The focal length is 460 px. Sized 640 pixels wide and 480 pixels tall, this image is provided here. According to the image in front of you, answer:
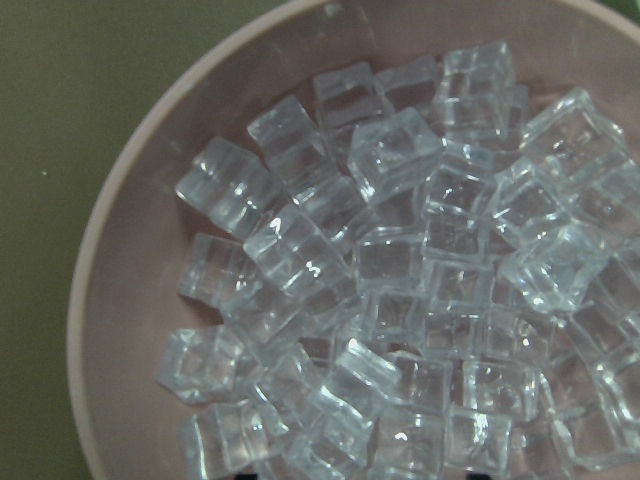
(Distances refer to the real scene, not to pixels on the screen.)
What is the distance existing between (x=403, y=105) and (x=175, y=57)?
11.1 cm

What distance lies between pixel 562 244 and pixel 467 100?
0.061 metres

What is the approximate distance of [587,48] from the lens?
131 millimetres

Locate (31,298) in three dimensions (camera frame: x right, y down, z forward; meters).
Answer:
(-0.131, 0.027, 0.209)

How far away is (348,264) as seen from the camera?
0.169 m

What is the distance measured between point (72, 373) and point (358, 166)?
10.4cm

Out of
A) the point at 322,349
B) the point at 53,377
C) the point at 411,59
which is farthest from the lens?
the point at 53,377

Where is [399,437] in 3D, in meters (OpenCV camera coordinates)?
(0.029, 0.074, 0.172)

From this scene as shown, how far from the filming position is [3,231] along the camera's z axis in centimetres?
20.5

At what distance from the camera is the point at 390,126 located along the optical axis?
0.501 ft

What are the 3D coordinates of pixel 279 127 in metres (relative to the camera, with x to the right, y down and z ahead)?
(-0.014, -0.036, 0.150)

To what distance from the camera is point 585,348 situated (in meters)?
0.172

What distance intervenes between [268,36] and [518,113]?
0.289 ft

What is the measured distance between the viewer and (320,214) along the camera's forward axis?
164 millimetres

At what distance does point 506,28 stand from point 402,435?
0.142m

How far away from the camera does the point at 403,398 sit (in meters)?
0.174

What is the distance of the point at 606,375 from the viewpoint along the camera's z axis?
16.8 cm

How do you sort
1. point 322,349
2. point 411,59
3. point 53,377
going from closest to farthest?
point 411,59, point 322,349, point 53,377

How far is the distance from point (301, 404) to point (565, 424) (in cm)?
9.8

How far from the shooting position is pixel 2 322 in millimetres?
209

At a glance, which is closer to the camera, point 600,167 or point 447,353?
point 600,167

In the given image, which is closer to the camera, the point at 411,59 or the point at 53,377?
the point at 411,59

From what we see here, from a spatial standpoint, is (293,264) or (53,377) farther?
(53,377)
